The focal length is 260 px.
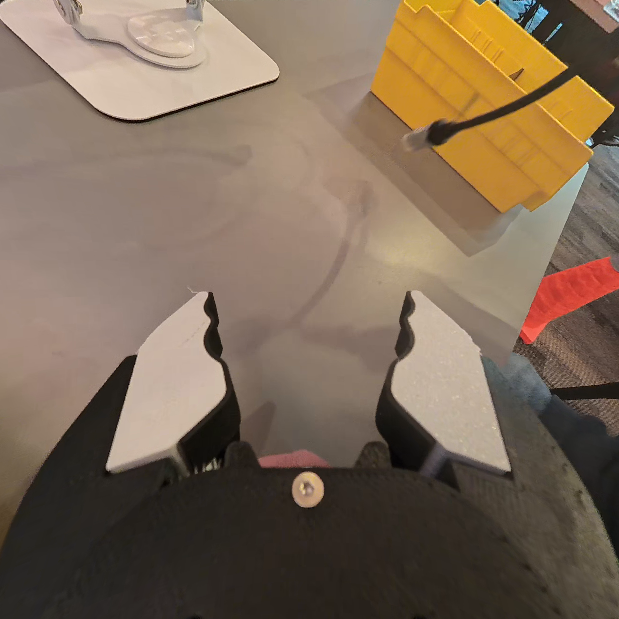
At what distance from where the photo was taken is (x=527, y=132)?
0.960ft

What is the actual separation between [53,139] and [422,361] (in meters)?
0.30

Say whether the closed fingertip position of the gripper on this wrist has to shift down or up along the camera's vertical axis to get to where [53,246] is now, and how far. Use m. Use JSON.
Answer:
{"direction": "up", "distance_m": 0.032}

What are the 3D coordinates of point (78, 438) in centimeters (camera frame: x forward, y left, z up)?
(6.1, 5.5, -3.0)

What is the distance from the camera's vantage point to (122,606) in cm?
3.7

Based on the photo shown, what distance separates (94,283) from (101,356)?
0.05m

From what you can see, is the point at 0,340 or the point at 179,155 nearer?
the point at 0,340

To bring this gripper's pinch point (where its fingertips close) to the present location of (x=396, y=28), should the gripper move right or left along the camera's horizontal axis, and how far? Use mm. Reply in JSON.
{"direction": "right", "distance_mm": 106}

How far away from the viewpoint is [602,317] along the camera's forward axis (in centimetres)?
161.4

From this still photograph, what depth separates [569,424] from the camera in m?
0.27

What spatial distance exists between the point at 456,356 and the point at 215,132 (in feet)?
0.97

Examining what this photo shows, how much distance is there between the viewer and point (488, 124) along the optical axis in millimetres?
312

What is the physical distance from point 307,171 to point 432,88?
0.21m

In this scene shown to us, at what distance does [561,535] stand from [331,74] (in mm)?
495

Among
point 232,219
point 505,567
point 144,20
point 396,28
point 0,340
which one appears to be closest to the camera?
point 505,567

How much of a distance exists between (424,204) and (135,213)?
0.30 metres

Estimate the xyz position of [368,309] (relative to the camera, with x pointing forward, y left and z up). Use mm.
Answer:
(236, -54, 0)

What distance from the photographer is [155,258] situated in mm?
193

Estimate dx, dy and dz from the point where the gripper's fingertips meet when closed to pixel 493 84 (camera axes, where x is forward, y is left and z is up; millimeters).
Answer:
(146, -205, 239)

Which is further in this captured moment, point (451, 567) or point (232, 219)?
point (232, 219)

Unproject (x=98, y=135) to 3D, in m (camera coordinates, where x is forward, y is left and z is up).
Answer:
(0.218, 0.177, 0.146)

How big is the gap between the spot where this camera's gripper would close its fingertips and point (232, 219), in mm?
128

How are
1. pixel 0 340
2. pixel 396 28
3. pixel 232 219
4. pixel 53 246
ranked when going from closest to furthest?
1. pixel 0 340
2. pixel 53 246
3. pixel 232 219
4. pixel 396 28

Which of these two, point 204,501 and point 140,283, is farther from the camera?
point 140,283

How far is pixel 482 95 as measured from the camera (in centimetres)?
30.1

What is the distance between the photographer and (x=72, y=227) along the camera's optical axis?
0.602 ft

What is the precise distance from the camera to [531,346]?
4.300 ft
